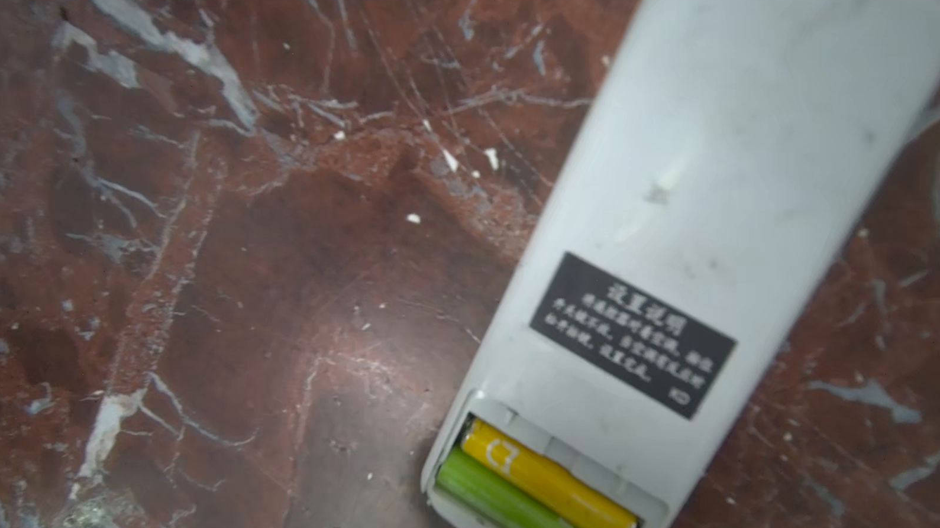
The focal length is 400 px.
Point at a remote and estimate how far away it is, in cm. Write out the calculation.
Location: (708, 210)
Opposite edges: (556, 182), (795, 321)
Apparent size = √((795 − 556)² + (321 − 182)²) = 276 px
Actual size ≈ 5.2 cm
Distance from the camera = focal length × actual size / apparent size = 400 × 5.2 / 276 = 7.5 cm
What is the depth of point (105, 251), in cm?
13.4
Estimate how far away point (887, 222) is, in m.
0.086
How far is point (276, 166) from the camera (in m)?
0.117
